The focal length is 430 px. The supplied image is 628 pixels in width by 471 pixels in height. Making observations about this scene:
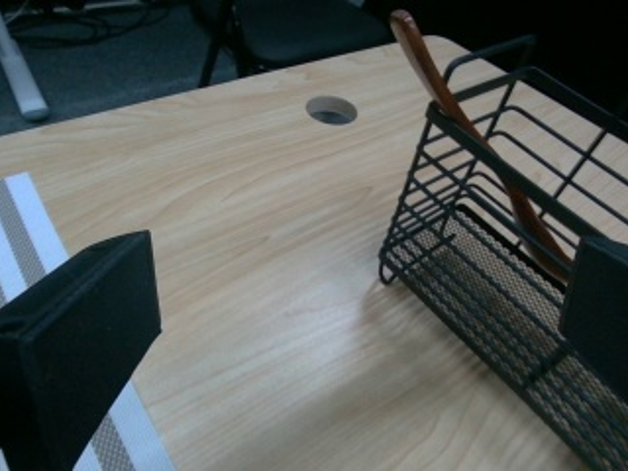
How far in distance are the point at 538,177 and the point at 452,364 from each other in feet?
0.716

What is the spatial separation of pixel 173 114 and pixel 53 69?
4.646 feet

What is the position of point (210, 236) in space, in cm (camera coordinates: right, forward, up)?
(-6.9, 28.7, -0.1)

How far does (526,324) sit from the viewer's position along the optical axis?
0.266 m

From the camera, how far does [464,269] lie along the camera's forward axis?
287 millimetres

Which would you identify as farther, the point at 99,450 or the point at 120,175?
the point at 120,175

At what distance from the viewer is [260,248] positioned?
285 millimetres

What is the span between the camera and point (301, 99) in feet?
1.358

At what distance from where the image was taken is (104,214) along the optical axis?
0.289 metres

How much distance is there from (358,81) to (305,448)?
0.365m

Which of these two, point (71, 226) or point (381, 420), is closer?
point (381, 420)

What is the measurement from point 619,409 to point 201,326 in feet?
0.779

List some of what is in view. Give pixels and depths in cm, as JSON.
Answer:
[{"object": "basket", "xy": [532, 244], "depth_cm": 20.6}]

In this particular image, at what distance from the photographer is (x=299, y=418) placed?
215 millimetres

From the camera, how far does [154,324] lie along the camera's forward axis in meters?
0.088

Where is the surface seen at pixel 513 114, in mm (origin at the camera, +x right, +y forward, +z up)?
(209, 442, 127)

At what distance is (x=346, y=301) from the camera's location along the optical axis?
0.872 ft

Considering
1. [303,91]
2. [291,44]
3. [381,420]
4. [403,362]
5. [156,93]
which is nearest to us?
[381,420]
